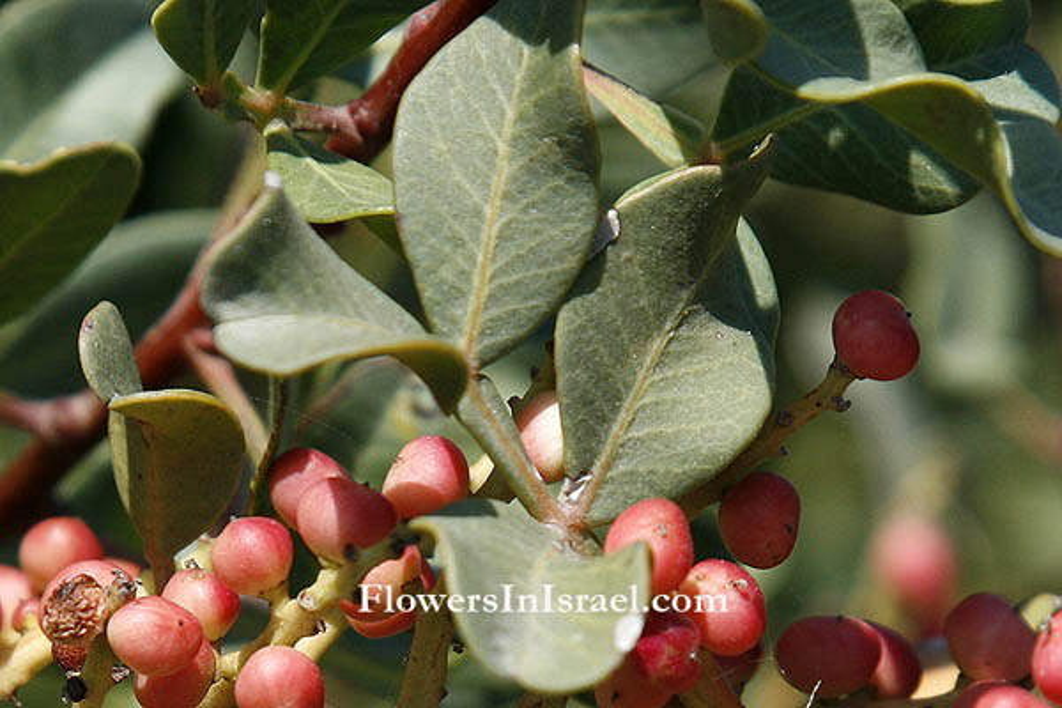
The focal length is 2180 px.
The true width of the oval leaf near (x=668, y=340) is 0.5 in.
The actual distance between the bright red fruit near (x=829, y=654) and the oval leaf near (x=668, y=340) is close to 0.9 in.
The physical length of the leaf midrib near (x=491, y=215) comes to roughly 0.7 in.
